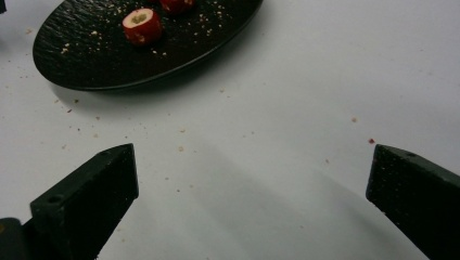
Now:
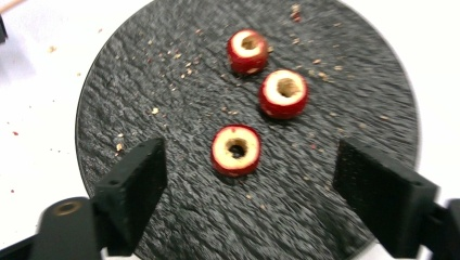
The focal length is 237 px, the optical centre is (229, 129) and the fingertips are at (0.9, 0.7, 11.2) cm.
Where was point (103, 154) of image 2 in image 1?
[54, 52]
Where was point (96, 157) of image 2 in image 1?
[50, 56]
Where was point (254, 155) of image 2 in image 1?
[150, 17]
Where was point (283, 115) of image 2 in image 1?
[178, 8]
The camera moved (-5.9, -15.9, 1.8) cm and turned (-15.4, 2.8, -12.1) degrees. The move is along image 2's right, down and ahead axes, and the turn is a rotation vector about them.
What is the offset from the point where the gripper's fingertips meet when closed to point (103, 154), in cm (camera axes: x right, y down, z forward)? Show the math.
Match in image 1: (54, 52)
Lens distortion: small
With the camera's turn undone = (54, 52) rotated by (15.4, -2.8, 12.1) degrees = (36, -79)
Disparity in y = -79 - 154 = -233 px
Pixels from centre = -79 - 129 = -208 px
Depth = (focal length · move down - pixels from centre · move ahead) / disparity = (237 · (-15.9) - (-208) · 1.8) / (-233) = (-3768.3 - (-374.4)) / (-233) = -3393.9 / (-233) = 14.6 cm
Right of the camera = (x - centre x) · depth / focal length = (103 - 229) · 14.6 / 237 = -7.8 cm
Down from the camera = (y - centre y) · depth / focal length = (154 - 129) · 14.6 / 237 = 1.5 cm
From the fingertips = (right, down, depth) - fingertips = (-7.8, 1.5, 14.6) - (0.9, 0.7, 11.2) = (-8.7, 0.8, 3.4) cm
If I closed now, would that point be between the fingertips? no
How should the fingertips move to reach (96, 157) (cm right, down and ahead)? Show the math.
Match in image 1: (50, 56)
Lens distortion: small
With the camera's turn undone = (50, 56) rotated by (15.4, -2.8, 12.1) degrees = (31, -75)
Disparity in y = -75 - 157 = -232 px
Pixels from centre = -75 - 129 = -204 px
Depth = (focal length · move down - pixels from centre · move ahead) / disparity = (237 · (-15.9) - (-204) · 1.8) / (-232) = (-3768.3 - (-367.2)) / (-232) = -3401.1 / (-232) = 14.7 cm
Right of the camera ≈ -8.4 cm
Down from the camera ≈ 1.8 cm
From the fingertips = (right, down, depth) - fingertips = (-8.4, 1.8, 14.7) - (0.9, 0.7, 11.2) = (-9.3, 1.1, 3.5) cm
If I closed now, would that point be between the fingertips? no
